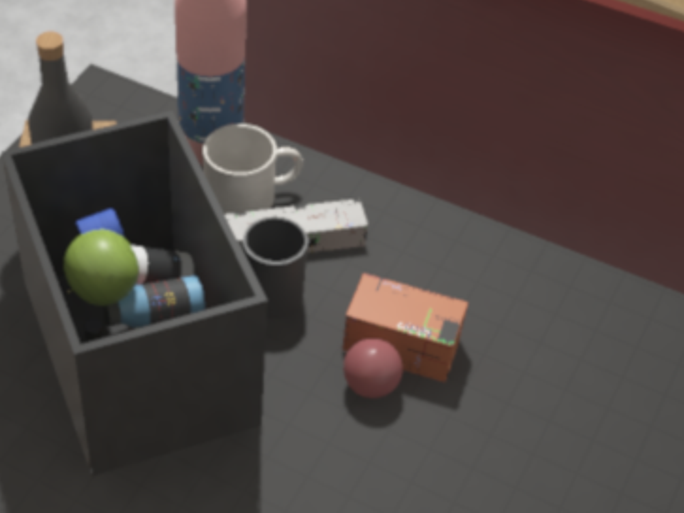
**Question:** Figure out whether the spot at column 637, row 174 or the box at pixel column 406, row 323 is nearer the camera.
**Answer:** the box at pixel column 406, row 323

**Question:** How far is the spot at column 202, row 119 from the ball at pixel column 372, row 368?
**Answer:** 1.4ft

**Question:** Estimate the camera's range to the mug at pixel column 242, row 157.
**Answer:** 5.5ft

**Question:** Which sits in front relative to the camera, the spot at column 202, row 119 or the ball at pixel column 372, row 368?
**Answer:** the ball at pixel column 372, row 368

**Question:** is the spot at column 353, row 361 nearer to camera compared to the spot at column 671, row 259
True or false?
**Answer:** true

